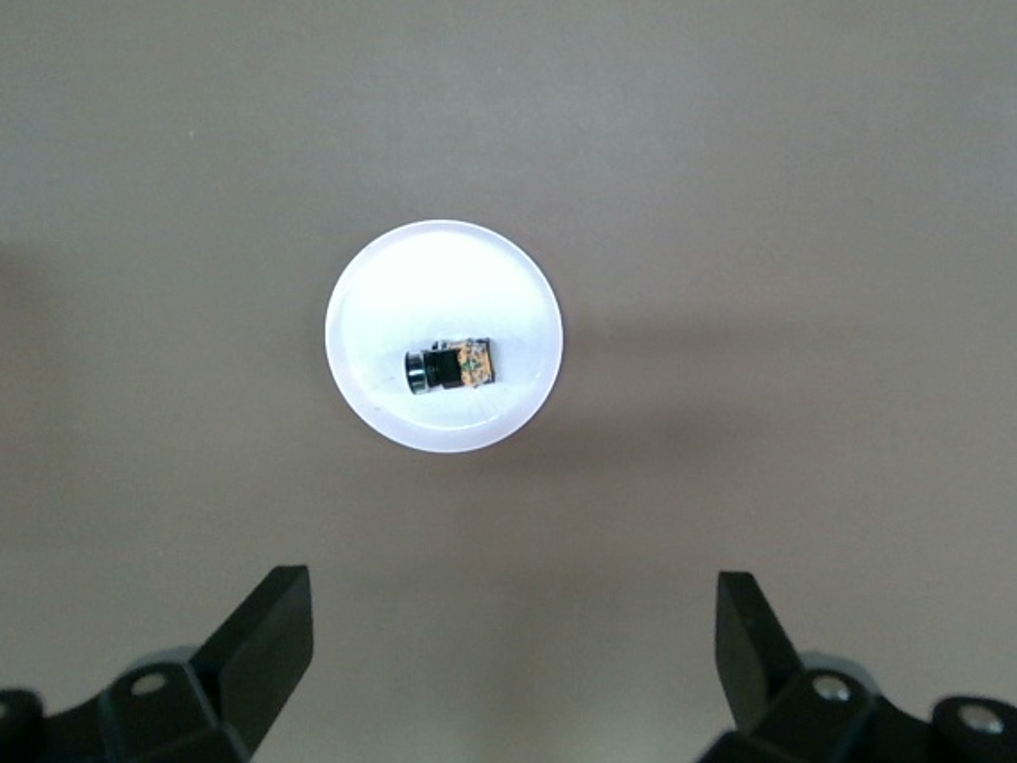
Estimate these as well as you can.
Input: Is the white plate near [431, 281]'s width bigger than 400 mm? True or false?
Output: False
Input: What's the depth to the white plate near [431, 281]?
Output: About 0.545 m
